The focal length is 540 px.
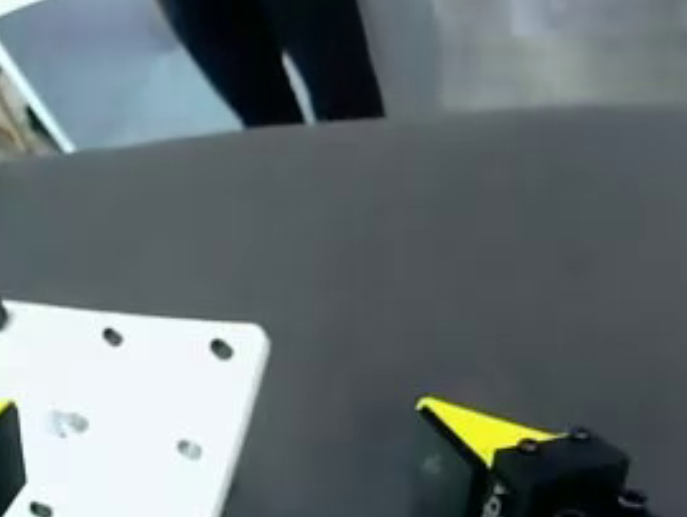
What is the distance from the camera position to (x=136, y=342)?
1.037 ft

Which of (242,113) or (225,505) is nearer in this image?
(225,505)

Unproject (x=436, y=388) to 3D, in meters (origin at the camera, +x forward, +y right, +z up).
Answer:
(0.262, 0.048, -0.064)

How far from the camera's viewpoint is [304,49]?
0.863 metres

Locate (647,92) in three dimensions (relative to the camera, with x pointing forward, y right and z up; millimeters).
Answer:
(1286, 871, 431)

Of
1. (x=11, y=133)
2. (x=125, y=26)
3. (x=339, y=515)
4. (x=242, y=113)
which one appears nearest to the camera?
(x=339, y=515)

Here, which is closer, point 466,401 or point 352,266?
point 466,401

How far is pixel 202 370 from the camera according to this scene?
294mm

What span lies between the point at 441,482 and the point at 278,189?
0.988 feet

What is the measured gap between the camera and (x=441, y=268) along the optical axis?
30.5 centimetres

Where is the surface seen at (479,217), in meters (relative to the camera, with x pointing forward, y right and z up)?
(0.318, 0.083, 0.023)

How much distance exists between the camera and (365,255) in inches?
12.74

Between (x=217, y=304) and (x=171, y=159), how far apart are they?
167mm

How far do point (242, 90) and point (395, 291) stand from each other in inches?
31.58

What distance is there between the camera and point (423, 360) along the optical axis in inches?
10.78

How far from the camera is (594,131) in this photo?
33.2cm

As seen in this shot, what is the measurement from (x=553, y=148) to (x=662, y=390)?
0.569 ft

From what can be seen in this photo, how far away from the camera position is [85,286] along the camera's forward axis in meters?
0.365

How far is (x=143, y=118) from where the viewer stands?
1.772m

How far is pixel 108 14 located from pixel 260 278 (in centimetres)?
179.1

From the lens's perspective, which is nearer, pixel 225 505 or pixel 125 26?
pixel 225 505

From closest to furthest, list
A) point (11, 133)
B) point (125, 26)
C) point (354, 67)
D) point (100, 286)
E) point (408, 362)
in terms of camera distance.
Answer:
point (408, 362) → point (100, 286) → point (354, 67) → point (125, 26) → point (11, 133)

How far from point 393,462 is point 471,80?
1449 millimetres
